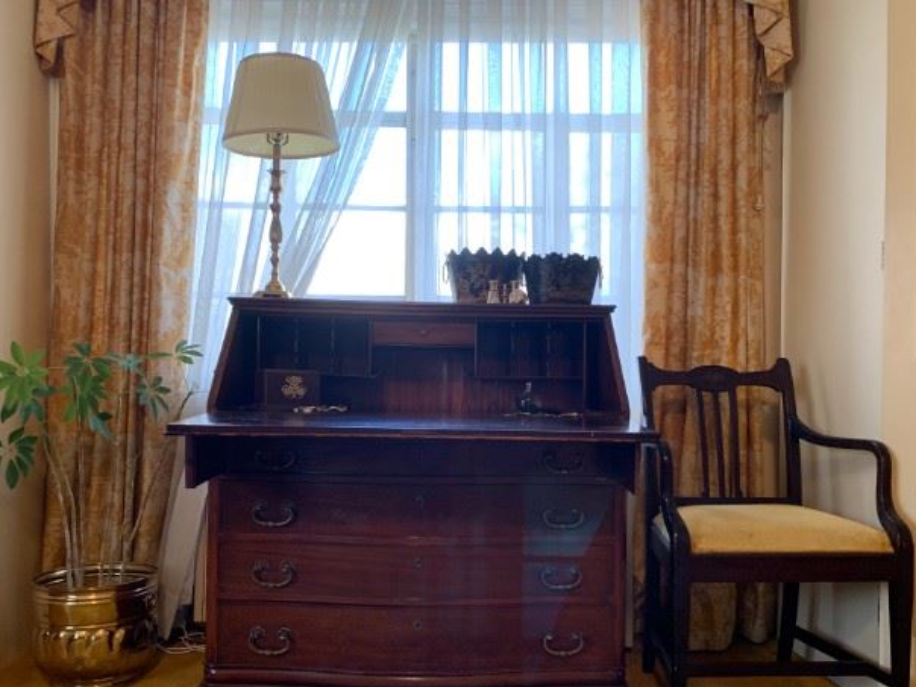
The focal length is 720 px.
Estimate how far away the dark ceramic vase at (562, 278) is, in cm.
204.5
